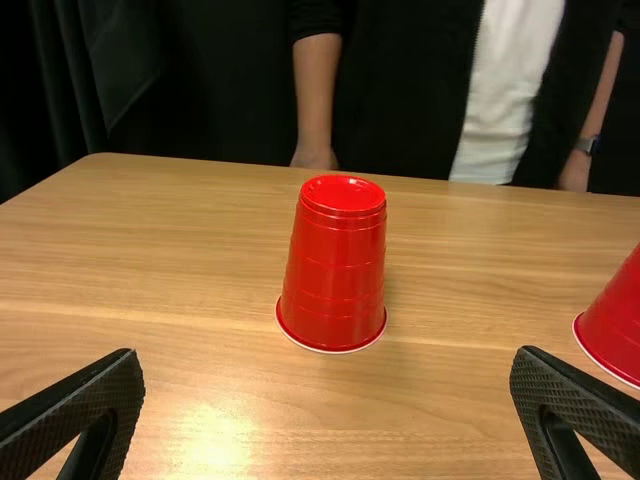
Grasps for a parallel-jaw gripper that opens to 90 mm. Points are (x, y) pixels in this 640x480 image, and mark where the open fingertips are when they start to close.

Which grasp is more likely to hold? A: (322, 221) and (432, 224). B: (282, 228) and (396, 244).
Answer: B

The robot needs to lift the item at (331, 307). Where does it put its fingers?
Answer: [[279, 229], [398, 241]]

